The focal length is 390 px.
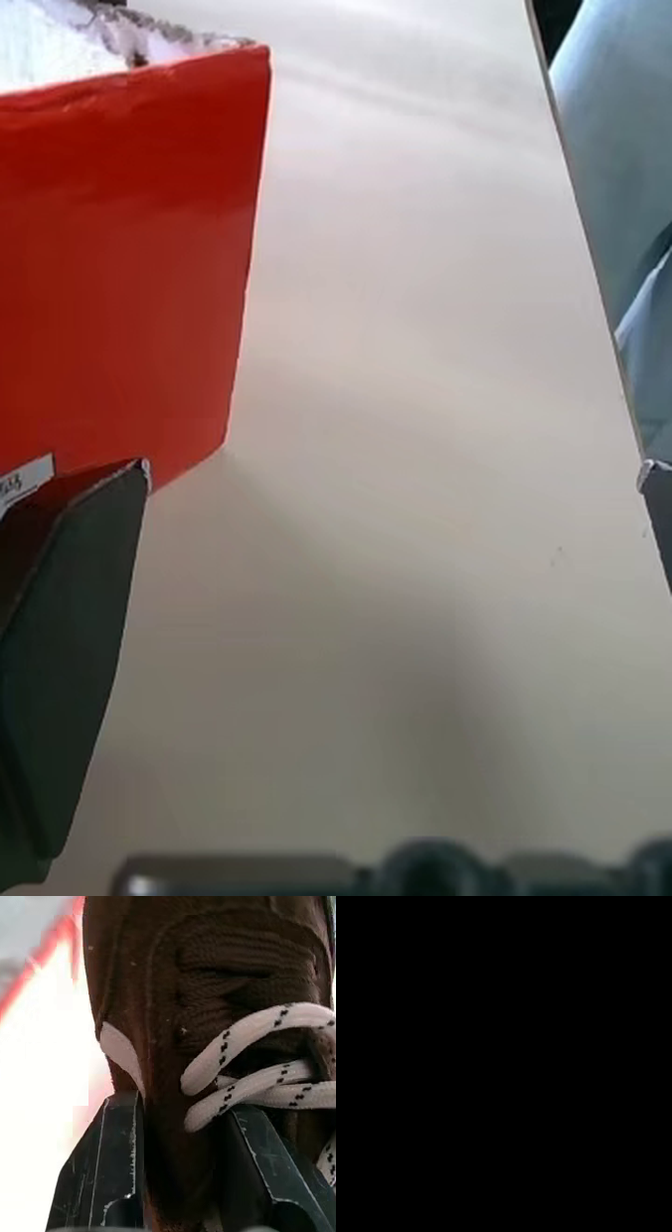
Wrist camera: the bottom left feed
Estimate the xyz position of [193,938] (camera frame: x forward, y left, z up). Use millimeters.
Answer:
(92, -6, 29)

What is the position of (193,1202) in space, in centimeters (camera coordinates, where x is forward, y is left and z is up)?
(8.6, -0.6, -3.1)

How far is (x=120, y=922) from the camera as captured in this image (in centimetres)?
9.5

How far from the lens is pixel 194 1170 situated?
0.277ft

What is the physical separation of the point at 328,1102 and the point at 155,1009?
0.139 feet

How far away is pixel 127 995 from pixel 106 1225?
0.052 m

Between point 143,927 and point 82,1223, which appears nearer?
point 82,1223

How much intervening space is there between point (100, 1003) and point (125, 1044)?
0.013 meters

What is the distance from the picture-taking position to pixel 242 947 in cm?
9.3

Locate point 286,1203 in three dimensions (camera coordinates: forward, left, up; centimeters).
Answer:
(6.2, -1.9, -2.2)

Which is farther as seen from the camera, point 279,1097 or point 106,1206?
point 279,1097

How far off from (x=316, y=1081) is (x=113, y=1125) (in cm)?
4.7

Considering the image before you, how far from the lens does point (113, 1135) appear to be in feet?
0.236

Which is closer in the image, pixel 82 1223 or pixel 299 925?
pixel 82 1223

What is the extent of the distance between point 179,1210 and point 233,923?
0.067 m

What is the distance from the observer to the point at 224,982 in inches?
3.60

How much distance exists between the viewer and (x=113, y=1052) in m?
0.096

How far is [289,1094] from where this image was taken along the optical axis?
8.6 cm

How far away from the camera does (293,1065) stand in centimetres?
8.8

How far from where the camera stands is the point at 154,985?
0.293ft
